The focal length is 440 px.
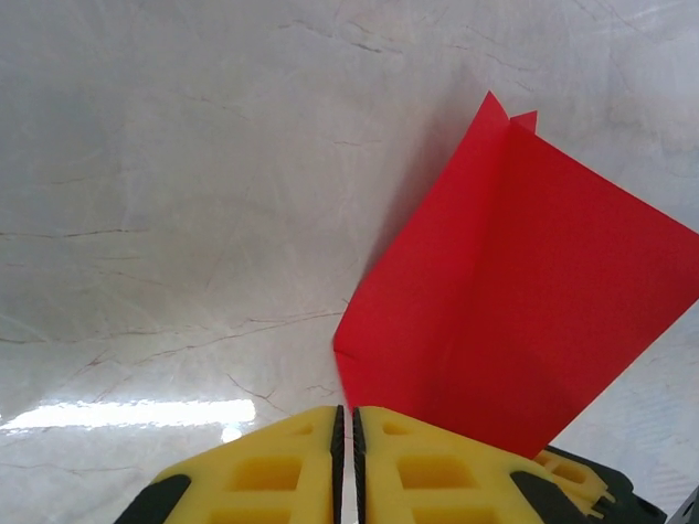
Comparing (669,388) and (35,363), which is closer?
(35,363)

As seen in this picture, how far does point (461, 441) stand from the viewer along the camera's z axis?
0.239ft

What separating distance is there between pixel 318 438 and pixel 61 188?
2.96 inches

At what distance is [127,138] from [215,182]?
0.02 metres

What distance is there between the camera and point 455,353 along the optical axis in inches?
6.31

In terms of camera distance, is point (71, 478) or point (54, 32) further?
point (71, 478)

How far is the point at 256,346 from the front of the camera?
0.416ft

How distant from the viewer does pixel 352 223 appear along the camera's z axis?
0.14 meters

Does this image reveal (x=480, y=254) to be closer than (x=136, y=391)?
No

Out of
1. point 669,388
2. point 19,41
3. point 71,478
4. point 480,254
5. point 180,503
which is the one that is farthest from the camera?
point 669,388

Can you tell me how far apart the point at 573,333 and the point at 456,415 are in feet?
0.17

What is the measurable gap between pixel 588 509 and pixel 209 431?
11.6cm

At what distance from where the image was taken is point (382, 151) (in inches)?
5.32

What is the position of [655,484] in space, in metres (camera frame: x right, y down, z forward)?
(0.261, 0.190, 0.369)

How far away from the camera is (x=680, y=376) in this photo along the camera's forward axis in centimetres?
33.9

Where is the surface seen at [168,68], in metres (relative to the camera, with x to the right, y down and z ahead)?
(-0.041, -0.044, 0.097)

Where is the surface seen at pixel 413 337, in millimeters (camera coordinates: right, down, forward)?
(23, 27, 158)

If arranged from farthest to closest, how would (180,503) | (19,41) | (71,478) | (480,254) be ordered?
1. (480,254)
2. (71,478)
3. (19,41)
4. (180,503)

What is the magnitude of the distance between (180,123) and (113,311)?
0.05 metres

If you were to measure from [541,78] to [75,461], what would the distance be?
197 mm

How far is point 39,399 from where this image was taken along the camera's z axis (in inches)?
3.88

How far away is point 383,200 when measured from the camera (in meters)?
0.14

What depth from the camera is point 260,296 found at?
0.12 meters
